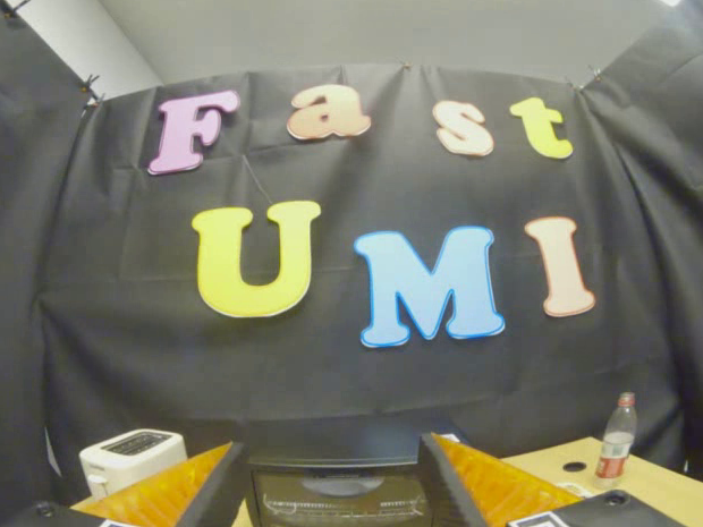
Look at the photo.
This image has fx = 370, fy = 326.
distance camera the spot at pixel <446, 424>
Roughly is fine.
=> 0.60m
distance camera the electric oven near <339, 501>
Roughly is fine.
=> 0.43m
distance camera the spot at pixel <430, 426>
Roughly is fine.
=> 0.59m
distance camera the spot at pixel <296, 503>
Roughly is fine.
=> 0.44m
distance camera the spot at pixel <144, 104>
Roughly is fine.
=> 1.08m
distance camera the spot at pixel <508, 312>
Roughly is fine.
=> 0.89m
